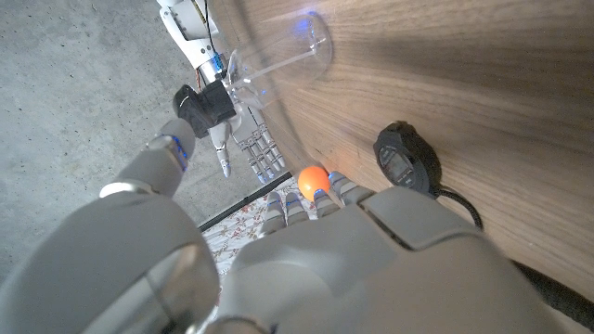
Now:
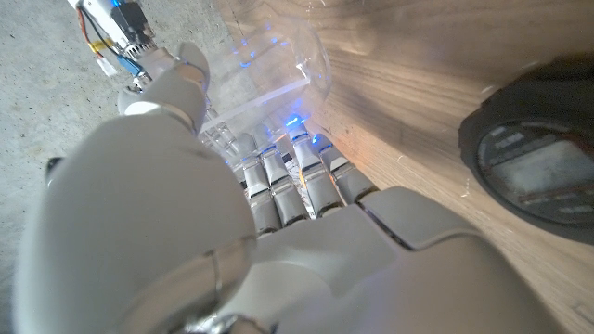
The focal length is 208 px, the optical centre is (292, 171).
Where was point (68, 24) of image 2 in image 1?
[115, 67]
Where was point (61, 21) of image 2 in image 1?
[110, 65]
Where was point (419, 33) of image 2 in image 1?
[357, 101]
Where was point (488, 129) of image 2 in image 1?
[380, 147]
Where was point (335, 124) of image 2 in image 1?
[323, 147]
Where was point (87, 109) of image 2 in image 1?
[120, 132]
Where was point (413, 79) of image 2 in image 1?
[358, 122]
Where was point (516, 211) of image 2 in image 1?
[397, 185]
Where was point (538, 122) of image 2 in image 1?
[391, 144]
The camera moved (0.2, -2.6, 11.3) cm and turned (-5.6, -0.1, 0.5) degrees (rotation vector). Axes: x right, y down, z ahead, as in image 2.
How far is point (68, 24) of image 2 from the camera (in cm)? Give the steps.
Match in image 1: (115, 67)
Lens distortion: small, but non-square pixels can throw off triangulation
Estimated depth ≈ 58.1 cm
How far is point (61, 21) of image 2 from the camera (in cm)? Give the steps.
Match in image 1: (110, 65)
Lens distortion: small, but non-square pixels can throw off triangulation
Estimated depth ≈ 57.3 cm
